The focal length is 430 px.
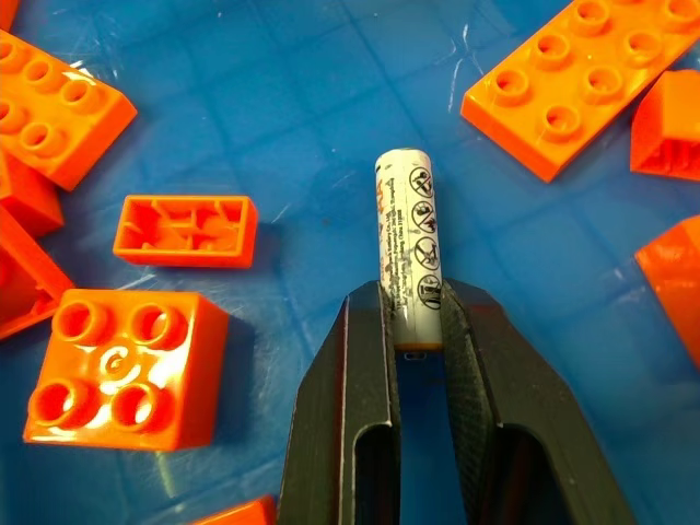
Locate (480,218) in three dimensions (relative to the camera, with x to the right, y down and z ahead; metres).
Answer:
(0.036, -0.012, 0.115)

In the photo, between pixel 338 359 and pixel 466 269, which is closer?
pixel 338 359

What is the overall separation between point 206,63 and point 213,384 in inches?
4.05

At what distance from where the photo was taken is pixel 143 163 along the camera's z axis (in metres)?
0.128

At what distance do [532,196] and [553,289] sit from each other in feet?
0.086

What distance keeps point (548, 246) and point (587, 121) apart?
0.035m

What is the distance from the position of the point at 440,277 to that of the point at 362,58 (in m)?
0.082

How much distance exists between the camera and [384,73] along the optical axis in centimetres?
13.5

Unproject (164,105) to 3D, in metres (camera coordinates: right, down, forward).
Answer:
(-0.057, -0.050, 0.135)

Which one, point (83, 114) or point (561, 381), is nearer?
point (561, 381)

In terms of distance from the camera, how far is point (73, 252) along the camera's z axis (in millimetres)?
119

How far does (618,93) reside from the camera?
11.2 cm

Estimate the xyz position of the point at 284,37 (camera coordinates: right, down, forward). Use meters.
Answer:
(-0.020, -0.075, 0.143)

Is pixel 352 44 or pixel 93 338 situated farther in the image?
pixel 352 44

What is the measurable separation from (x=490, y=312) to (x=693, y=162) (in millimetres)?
81

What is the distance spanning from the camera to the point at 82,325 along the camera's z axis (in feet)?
0.309

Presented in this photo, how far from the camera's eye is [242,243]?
0.105 metres

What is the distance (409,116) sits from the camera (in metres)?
0.128

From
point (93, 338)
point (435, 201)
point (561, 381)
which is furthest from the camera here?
point (435, 201)

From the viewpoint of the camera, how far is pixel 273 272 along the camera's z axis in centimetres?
11.3

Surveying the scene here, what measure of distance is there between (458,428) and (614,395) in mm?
49

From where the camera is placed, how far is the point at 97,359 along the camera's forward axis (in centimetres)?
9.0

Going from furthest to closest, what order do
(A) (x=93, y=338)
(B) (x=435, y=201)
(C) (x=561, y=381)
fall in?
(B) (x=435, y=201) > (A) (x=93, y=338) > (C) (x=561, y=381)
